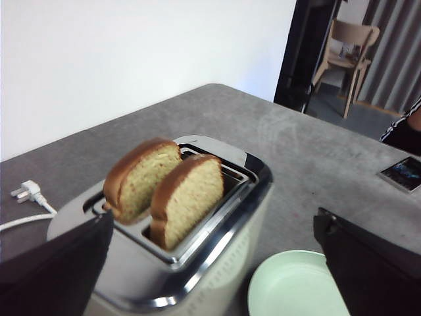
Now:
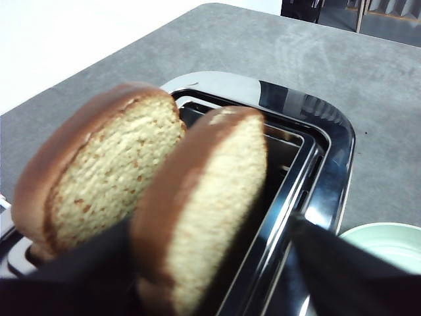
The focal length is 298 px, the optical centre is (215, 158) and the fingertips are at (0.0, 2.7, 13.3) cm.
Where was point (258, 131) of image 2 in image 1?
[218, 168]
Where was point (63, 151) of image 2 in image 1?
[131, 161]
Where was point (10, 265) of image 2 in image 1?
[93, 210]
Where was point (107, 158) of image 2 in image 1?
[146, 169]
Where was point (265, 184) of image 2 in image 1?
[220, 199]
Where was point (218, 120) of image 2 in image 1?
[197, 158]
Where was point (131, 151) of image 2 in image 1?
[156, 168]
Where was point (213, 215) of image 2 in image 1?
[189, 200]
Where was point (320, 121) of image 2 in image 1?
[256, 171]
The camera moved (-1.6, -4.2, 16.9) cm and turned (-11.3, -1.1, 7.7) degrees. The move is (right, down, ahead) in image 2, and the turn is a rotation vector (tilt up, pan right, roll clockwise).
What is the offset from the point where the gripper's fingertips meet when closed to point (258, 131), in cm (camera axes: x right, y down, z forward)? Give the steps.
Same point in image 1: (218, 168)
Lens distortion: small
With the camera's turn undone = (218, 168) rotated by (11.3, 1.1, -7.7) degrees = (221, 108)
Shift in x = 221 - 258 = -37 px
Pixels from centre = 221 - 215 = 6 px
Depth = (focal length × move right - pixels from centre × move ahead) / shift = (298 × (-1.6) - 6 × 16.9) / (-37) = (-476.8 - 101.4) / (-37) = -578.2 / (-37) = 15.6 cm
Right of the camera = (x - centre x) × depth / focal length = (258 - 215) × 15.6 / 298 = 2.3 cm
Down from the camera = (y - centre y) × depth / focal length = (131 - 158) × 15.6 / 298 = -1.4 cm
From the fingertips = (right, down, depth) - fingertips = (2.3, -1.4, 15.6) - (0.0, 2.7, 13.3) = (2.3, -4.1, 2.3) cm
Would closing now pinch that exact spot? no
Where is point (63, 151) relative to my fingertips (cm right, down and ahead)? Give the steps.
Same point in image 1: (131, 161)
Lens distortion: small
With the camera's turn undone = (131, 161) rotated by (11.3, 1.1, -7.7) degrees = (133, 113)
Shift in x = 133 - 63 = 70 px
Pixels from centre = 133 - 215 = -82 px
Depth = (focal length × move right - pixels from centre × move ahead) / shift = (298 × (-1.6) - (-82) × 16.9) / 70 = (-476.8 - (-1385.8)) / 70 = 909 / 70 = 13.0 cm
Right of the camera = (x - centre x) × depth / focal length = (63 - 215) × 13.0 / 298 = -6.6 cm
Down from the camera = (y - centre y) × depth / focal length = (151 - 158) × 13.0 / 298 = -0.3 cm
From the fingertips = (right, down, depth) - fingertips = (-6.6, -0.3, 13.0) - (0.0, 2.7, 13.3) = (-6.6, -3.0, -0.3) cm
Would closing now pinch that exact spot? no
